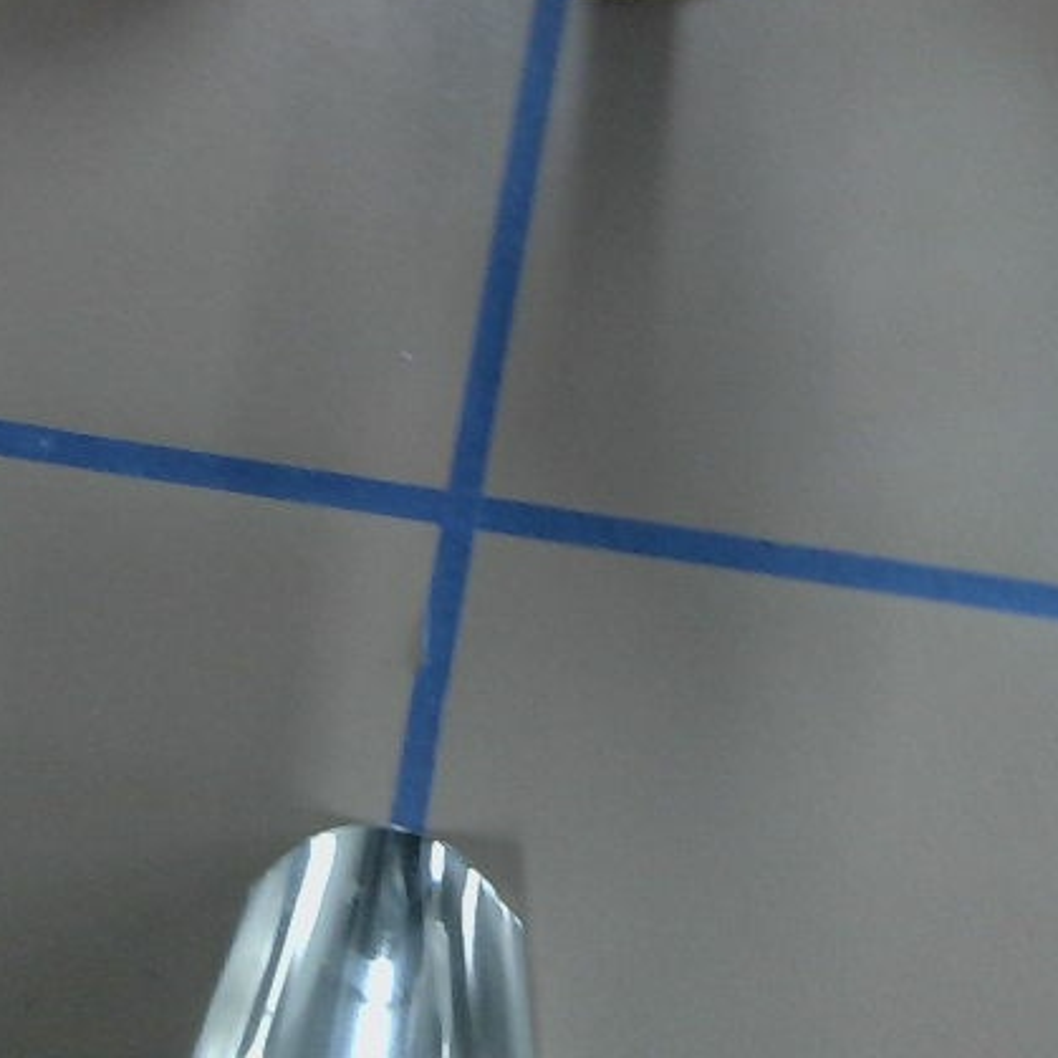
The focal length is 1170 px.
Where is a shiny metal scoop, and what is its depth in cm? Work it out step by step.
Position in the image: (377, 950)
Endpoints: (233, 941), (521, 941)
Size in pixels = 521 - 233 = 288 px
Physical size: about 7.6 cm
Distance = focal length * physical size / size in pixels = 1170 * 7.6 / 288 = 30.9 cm
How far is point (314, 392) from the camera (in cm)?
33.1
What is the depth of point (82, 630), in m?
0.324
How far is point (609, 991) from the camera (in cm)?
31.8
